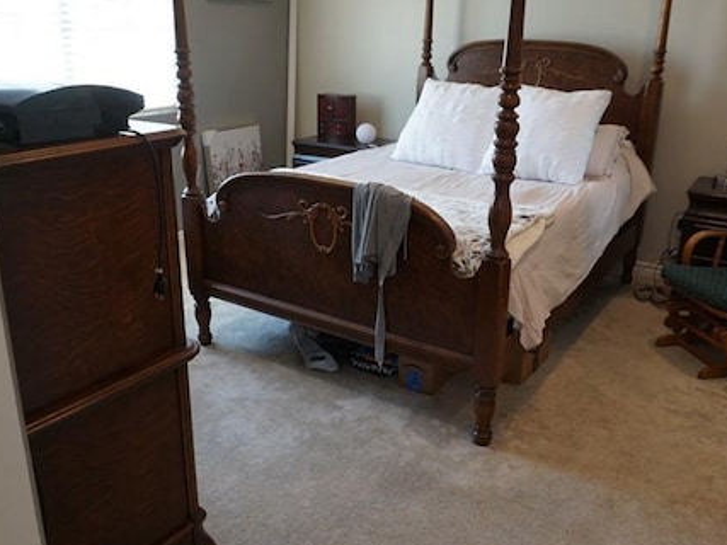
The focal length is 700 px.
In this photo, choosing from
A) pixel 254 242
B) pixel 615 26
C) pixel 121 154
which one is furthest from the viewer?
pixel 615 26

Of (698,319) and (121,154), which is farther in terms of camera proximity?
(698,319)

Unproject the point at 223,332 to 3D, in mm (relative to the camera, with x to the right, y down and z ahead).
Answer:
(-657, 285, 3302)

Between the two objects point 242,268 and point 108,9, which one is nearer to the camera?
point 242,268

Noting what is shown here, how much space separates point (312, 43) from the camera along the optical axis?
16.0ft

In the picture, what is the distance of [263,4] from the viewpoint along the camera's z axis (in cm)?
464

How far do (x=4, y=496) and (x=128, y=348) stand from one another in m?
0.52

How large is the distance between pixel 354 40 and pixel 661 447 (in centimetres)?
327

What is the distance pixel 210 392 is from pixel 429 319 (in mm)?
945

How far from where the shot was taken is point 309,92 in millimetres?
4992

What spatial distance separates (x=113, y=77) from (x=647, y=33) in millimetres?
2946

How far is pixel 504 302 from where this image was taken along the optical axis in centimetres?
232

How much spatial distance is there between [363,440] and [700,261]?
2.07m

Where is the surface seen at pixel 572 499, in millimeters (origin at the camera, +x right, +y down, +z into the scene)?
(663, 719, 2201)

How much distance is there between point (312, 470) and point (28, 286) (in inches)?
54.8

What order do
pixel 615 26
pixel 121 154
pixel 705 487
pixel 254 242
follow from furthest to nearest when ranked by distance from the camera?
pixel 615 26 > pixel 254 242 > pixel 705 487 > pixel 121 154

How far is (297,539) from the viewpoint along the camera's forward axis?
2017 millimetres

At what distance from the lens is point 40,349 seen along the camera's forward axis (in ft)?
3.87

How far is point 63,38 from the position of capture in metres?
3.66

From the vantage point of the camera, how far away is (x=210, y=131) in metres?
4.42

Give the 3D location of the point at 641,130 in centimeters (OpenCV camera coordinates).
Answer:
(149, -76, 374)

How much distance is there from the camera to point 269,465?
234 cm

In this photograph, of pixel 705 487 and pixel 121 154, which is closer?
pixel 121 154
